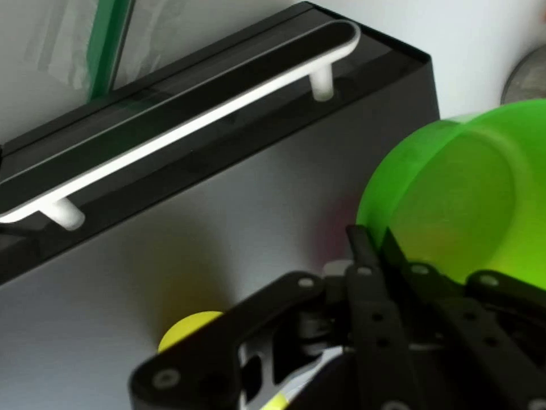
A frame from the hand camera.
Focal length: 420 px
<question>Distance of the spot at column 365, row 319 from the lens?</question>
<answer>0.095m</answer>
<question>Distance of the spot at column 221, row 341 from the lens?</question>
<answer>0.096m</answer>
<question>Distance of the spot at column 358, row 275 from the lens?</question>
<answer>0.123m</answer>
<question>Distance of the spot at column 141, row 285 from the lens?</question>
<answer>0.246m</answer>
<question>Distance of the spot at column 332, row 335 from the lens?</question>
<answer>0.123m</answer>
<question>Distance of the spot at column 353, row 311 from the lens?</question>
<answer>0.099m</answer>
